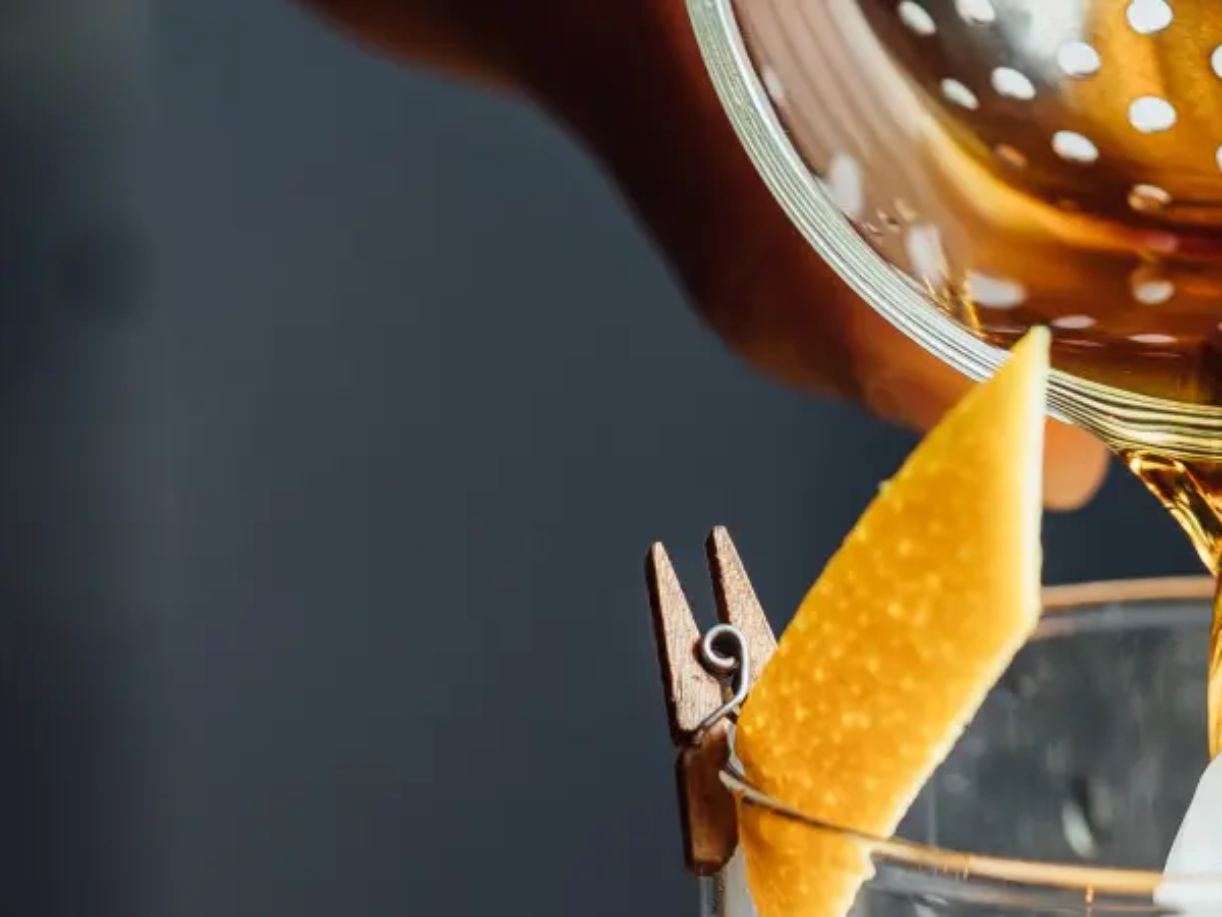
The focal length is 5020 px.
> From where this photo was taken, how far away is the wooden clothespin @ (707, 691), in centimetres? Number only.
37.9
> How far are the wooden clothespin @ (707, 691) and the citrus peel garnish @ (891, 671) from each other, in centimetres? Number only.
1.9
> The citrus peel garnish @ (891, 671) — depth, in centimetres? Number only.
36.5
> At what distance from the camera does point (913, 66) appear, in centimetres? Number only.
37.5
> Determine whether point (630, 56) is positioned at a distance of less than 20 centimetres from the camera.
no
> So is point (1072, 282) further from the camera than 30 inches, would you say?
no
